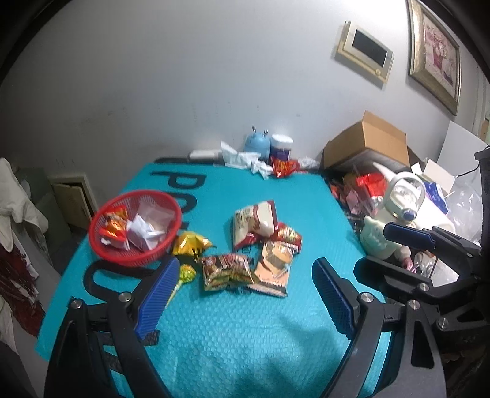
How far does the white-lidded jar near column 281, row 144 lie from the point of view of this shot?
A) 1644 millimeters B) 965 millimeters C) 566 millimeters
Answer: C
Can the hand, opened 200 millimeters, get around the white-lidded jar near column 281, row 144?
A) Yes B) No
Answer: A
Compare the depth of the red-orange snack packet near column 283, row 169 and the red basket near column 133, row 257. Which is farther?
A) the red basket B) the red-orange snack packet
Answer: B
